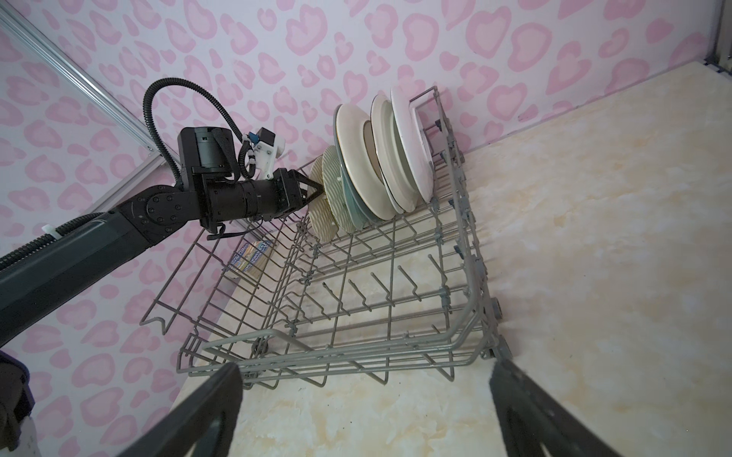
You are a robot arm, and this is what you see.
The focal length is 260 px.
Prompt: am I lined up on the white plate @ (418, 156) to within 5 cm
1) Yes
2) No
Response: 2)

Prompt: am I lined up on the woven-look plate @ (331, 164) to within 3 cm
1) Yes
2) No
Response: 2)

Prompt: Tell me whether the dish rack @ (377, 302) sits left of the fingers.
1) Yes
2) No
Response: 2)

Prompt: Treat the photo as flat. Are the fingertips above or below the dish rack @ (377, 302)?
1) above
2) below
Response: 2)

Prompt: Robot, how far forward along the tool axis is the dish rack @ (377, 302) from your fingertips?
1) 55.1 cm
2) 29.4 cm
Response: 2)

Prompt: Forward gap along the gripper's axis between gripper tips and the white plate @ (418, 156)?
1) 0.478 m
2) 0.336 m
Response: 2)

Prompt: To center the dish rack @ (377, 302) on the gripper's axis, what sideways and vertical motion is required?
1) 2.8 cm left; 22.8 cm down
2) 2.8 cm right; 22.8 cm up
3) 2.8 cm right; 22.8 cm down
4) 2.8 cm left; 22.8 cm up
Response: 3)

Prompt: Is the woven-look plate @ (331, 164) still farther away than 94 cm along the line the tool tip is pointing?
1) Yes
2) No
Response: 2)

